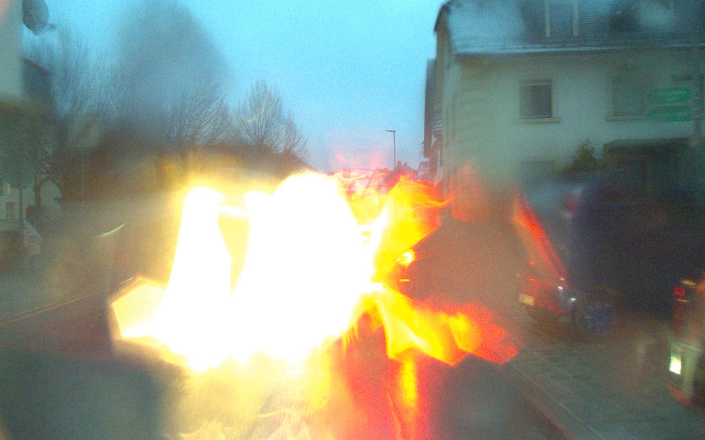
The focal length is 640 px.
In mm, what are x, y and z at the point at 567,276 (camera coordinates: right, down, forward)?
(2523, 632, 7446)

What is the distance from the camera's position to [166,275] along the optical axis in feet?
55.6

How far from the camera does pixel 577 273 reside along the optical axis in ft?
24.5

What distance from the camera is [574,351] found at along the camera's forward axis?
23.4ft

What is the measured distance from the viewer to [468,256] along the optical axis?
64.6 feet

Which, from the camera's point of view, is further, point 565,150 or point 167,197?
point 167,197

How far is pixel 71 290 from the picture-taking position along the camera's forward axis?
13.6m

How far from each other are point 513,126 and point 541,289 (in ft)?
47.5

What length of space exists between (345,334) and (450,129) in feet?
58.5

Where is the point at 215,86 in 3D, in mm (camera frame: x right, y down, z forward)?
(-7170, -6653, 33476)

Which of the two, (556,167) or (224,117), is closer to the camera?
(556,167)

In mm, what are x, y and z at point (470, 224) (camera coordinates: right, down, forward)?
(4007, 160, 21539)

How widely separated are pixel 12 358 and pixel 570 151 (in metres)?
18.4

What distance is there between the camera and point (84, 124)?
1727 cm

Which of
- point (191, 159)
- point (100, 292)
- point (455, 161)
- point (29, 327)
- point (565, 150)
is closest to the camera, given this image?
point (29, 327)

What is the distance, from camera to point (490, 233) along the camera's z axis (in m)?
19.4

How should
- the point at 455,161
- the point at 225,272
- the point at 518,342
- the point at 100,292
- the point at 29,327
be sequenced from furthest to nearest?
the point at 455,161
the point at 225,272
the point at 100,292
the point at 29,327
the point at 518,342

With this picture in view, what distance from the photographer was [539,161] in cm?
2148

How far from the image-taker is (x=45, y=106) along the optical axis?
56.1 ft

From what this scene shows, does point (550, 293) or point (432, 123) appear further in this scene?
point (432, 123)

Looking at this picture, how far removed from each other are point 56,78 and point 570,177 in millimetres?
14954

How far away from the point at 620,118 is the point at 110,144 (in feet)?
52.6

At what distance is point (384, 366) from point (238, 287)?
8253 millimetres
